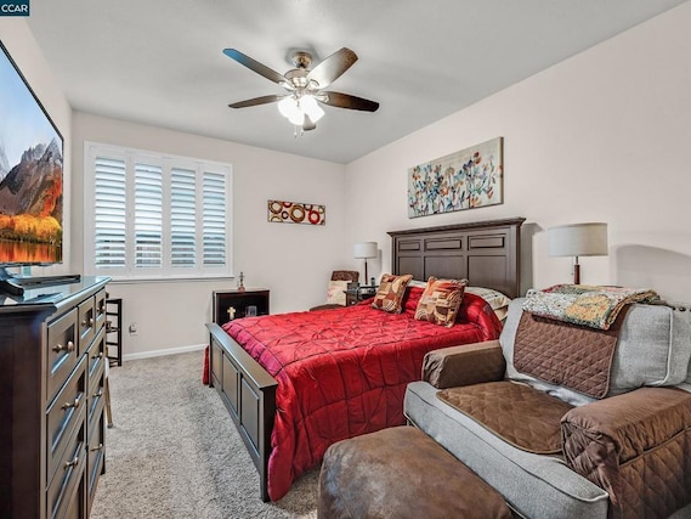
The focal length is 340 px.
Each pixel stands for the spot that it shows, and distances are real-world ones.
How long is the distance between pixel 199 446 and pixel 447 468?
1718 mm

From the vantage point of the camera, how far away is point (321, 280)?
534cm

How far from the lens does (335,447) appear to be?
54.4 inches

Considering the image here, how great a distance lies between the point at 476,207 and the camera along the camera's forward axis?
3440 mm

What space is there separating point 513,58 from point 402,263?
2398 millimetres

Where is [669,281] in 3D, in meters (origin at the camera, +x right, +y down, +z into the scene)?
(2.14, 0.14, 2.17)

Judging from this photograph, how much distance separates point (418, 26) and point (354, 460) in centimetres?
260

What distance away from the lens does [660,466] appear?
1096 mm

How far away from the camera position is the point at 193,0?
2.08 meters

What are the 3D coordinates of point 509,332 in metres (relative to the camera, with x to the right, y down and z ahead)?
(0.96, 0.43, 1.94)

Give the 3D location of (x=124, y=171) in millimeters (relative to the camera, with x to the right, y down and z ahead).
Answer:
(-2553, -1012, 3955)

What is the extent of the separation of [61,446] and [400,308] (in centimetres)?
264

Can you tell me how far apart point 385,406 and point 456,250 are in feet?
6.62

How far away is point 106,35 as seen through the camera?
2.44 meters

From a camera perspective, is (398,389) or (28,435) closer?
(28,435)

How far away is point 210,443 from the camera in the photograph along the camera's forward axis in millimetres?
2233

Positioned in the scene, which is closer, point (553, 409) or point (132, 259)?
point (553, 409)

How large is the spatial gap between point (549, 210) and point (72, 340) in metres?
3.24

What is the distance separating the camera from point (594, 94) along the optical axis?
2.52 metres

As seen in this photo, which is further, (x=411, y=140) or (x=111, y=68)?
(x=411, y=140)

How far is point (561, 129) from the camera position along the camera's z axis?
274 centimetres

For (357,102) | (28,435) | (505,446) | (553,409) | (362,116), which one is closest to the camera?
(28,435)

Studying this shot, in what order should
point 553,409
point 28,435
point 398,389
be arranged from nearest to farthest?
point 28,435, point 553,409, point 398,389
